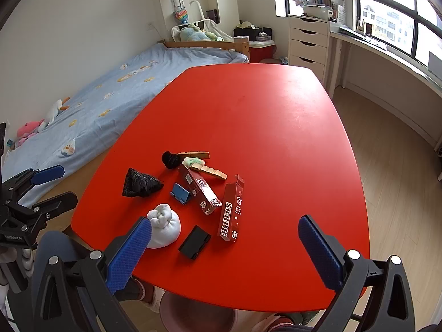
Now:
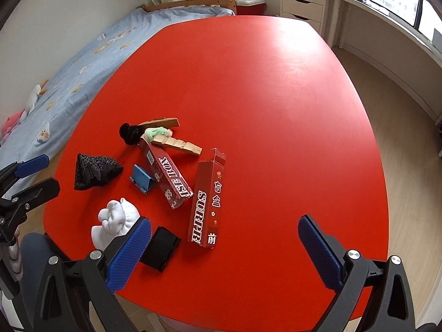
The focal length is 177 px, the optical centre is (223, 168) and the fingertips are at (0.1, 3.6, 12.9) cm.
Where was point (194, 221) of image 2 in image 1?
[222, 222]
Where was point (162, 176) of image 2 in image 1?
[199, 192]
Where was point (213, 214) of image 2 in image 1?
[236, 218]
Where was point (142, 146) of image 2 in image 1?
[181, 170]
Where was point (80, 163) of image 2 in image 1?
[131, 175]
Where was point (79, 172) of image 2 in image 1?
[129, 182]
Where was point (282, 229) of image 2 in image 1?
[286, 230]
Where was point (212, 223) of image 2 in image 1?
[235, 224]
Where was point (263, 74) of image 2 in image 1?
[272, 120]
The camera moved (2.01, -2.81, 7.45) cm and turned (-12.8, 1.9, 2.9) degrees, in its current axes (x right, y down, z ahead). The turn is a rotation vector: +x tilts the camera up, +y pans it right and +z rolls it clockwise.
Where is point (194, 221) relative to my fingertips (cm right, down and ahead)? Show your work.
Match in image 1: (222, 222)
Lens distortion: small
Without the rotation = (222, 222) rotated by (12.8, -1.9, -2.9) degrees = (218, 181)
Disparity in y = 181 - 221 = -40 px
Pixels from centre = 181 - 168 = 13 px
Depth = (focal length × move down - pixels from centre × move ahead) / disparity = (177 × (-2.81) - 13 × 7.45) / (-40) = (-497.37 - 96.85) / (-40) = -594.22 / (-40) = 14.9 cm
Right of the camera ≈ -2.6 cm
Down from the camera ≈ 4.7 cm
From the fingertips = (right, down, depth) - fingertips = (-2.6, 4.7, 14.9) - (0.1, 3.6, 12.9) = (-2.7, 1.1, 2.0) cm
Between the fingers? no
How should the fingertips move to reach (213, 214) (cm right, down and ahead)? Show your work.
Match in image 1: (236, 218)
Lens distortion: small
Without the rotation = (236, 218) rotated by (12.8, -1.9, -2.9) degrees = (231, 177)
Disparity in y = 177 - 214 = -37 px
Pixels from centre = 177 - 168 = 9 px
Depth = (focal length × move down - pixels from centre × move ahead) / disparity = (177 × (-2.81) - 9 × 7.45) / (-37) = (-497.37 - 67.05) / (-37) = -564.42 / (-37) = 15.3 cm
Right of the camera ≈ -0.9 cm
Down from the camera ≈ 4.1 cm
From the fingertips = (right, down, depth) - fingertips = (-0.9, 4.1, 15.3) - (0.1, 3.6, 12.9) = (-1.0, 0.5, 2.4) cm
Between the fingers? no
